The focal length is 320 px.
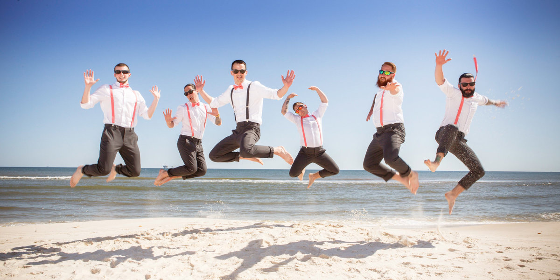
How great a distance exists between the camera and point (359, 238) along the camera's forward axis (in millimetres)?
6574

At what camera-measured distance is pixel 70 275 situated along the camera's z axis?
4.88 meters

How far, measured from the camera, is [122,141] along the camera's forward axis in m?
5.88

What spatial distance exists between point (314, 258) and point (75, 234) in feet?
20.1

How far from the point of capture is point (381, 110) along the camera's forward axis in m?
5.73

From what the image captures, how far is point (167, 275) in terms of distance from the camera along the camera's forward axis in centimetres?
481

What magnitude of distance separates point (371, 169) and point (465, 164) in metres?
1.63

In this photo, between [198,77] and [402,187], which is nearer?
[198,77]

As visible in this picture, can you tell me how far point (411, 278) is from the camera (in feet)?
14.7

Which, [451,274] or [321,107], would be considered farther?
[321,107]

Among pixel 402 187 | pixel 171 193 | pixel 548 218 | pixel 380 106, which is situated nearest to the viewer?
pixel 380 106

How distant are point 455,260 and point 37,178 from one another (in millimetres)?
38992

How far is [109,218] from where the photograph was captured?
459 inches

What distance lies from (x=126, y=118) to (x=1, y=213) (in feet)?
34.4

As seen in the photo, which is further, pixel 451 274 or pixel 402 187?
pixel 402 187

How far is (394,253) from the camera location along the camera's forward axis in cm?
558

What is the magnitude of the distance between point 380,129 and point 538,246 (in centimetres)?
405

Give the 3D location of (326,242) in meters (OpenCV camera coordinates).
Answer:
(0.91, 2.00, 6.14)

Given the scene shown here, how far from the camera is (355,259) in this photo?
527 cm

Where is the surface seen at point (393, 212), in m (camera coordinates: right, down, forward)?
(4.60, 2.95, 12.85)

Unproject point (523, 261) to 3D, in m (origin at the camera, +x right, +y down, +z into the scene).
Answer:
(3.99, 1.99, 5.20)

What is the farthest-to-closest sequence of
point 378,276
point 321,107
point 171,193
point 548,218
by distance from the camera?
1. point 171,193
2. point 548,218
3. point 321,107
4. point 378,276

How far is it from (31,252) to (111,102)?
332 centimetres
